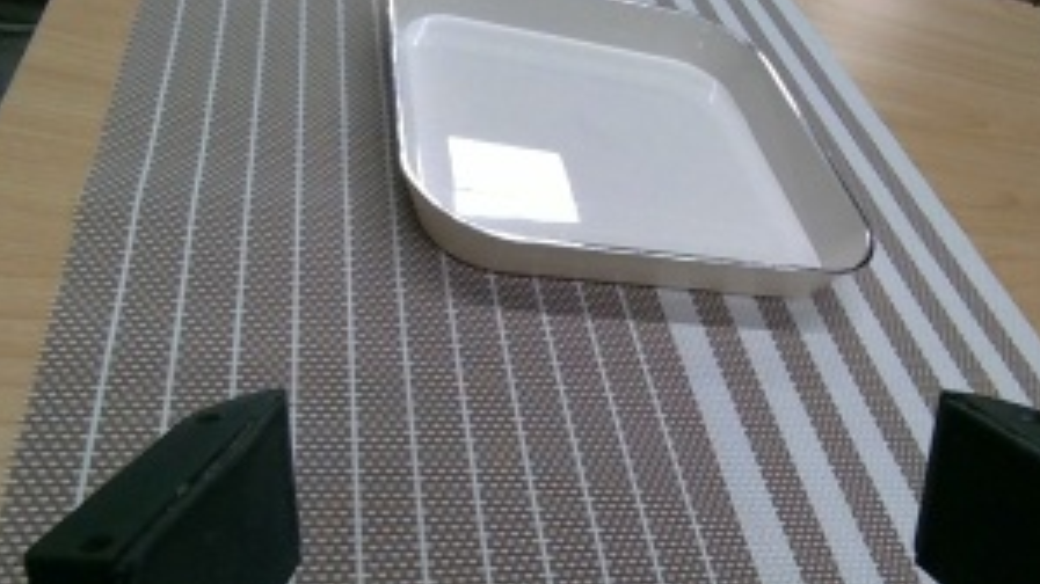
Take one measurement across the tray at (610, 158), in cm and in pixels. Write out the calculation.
Real size ≈ 14.7 cm
Edge pixels: (396, 112), (816, 149)
Size in the image = √((816 - 396)² + (149 - 112)²) = 422 px
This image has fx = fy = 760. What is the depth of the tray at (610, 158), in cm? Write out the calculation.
Distance = focal length · real size / size in the image = 760 · 14.7 / 422 = 26.5 cm
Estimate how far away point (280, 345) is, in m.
0.175
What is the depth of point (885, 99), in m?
0.360
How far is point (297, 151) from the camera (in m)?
0.218
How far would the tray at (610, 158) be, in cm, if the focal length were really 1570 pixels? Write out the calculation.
Distance = focal length · real size / size in the image = 1570 · 14.7 / 422 = 54.7 cm
